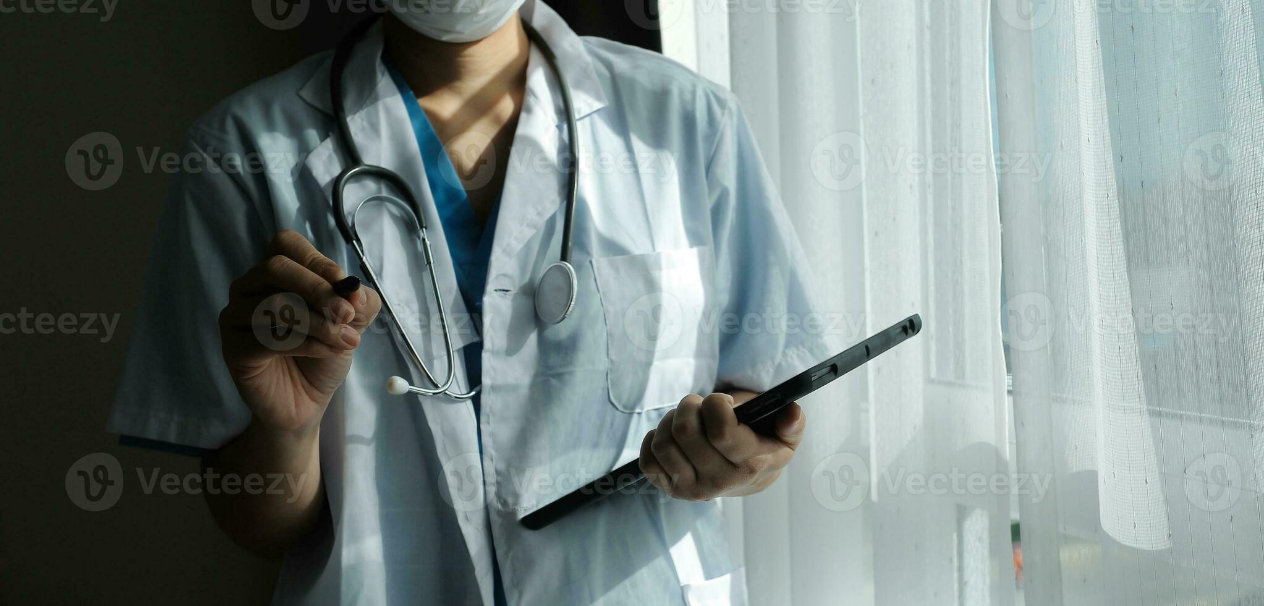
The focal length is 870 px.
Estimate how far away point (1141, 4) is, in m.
0.520
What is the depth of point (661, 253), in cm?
65.7
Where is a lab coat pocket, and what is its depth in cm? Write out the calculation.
Location: (657, 326)
Endpoints: (657, 252), (657, 407)
Size in the image = 407 - 252 = 155 px
Physical size ~ 11.6 cm
Depth = focal length * physical size / size in the image = 870 * 11.6 / 155 = 65.1 cm
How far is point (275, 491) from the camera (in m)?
0.613
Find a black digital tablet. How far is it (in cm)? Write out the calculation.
Location: (746, 417)
Endpoints: (526, 527), (920, 321)
Size in the image = sqrt((920 - 526)**2 + (527 - 321)**2) = 445 px
Physical size ~ 25.3 cm
Depth = focal length * physical size / size in the image = 870 * 25.3 / 445 = 49.5 cm
